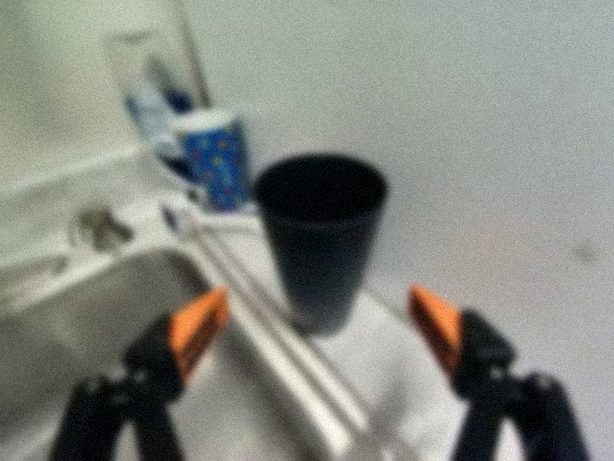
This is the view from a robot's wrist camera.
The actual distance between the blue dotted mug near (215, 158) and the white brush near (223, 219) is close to 86 mm.
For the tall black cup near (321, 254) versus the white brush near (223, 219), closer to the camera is the tall black cup.
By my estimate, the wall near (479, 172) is 137 mm from the camera.
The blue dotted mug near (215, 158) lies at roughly 323 mm from the camera.
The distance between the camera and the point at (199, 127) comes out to 316 mm.
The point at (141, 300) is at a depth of 365 mm.
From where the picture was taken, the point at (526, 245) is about 136 mm away.
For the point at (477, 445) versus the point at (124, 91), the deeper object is the point at (124, 91).
